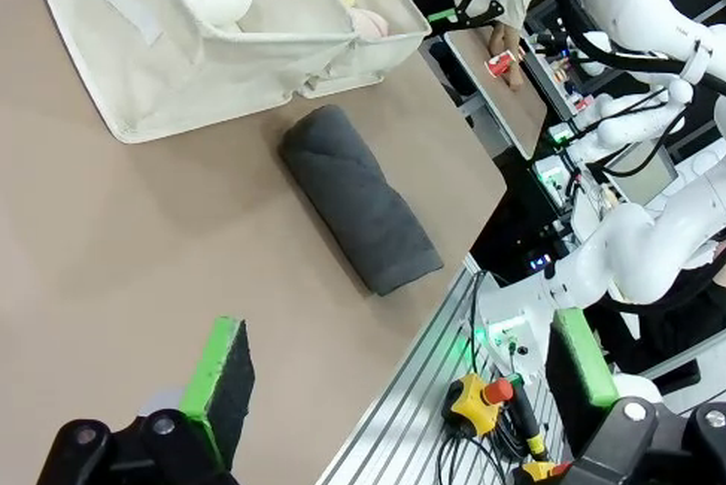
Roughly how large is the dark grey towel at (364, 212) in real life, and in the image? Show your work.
Physical size ≈ 20.4 cm
Edges: (304, 119), (410, 281)
Size in the image = √((410 − 304)² + (281 − 119)²) = 194 px
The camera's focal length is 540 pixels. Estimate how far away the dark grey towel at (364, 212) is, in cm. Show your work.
Depth = focal length × physical size ÷ size in the image = 540 × 20.4 ÷ 194 = 56.8 cm
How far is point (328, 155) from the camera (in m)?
0.559
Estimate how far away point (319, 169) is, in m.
0.555
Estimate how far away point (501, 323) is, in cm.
104.4
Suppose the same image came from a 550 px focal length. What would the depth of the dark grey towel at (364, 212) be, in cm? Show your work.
Depth = focal length × physical size ÷ size in the image = 550 × 20.4 ÷ 194 = 57.8 cm
